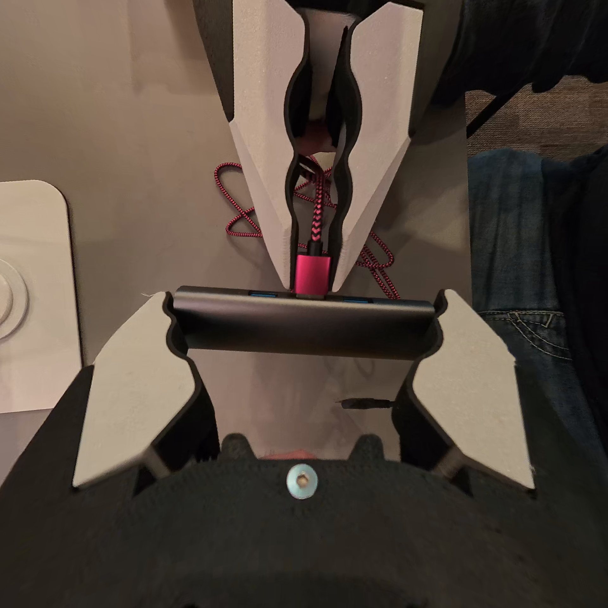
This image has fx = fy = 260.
the surface at (455, 417) further than 9.3 cm from cam
Answer:
Nope
i need the depth for the surface at (398, 365)
Use a full sentence.
Answer:
The surface at (398, 365) appears at a camera distance of 27.0 cm.
Find the distance between the surface at (299, 408) and the camera. Use a full sentence.
Answer:
The surface at (299, 408) has a depth from the camera of 26.6 cm.
How long would a straight line from the surface at (424, 98) to the surface at (299, 408) be? Use a full sentence.
Answer:
The distance of the surface at (424, 98) from the surface at (299, 408) is about 25.7 cm.
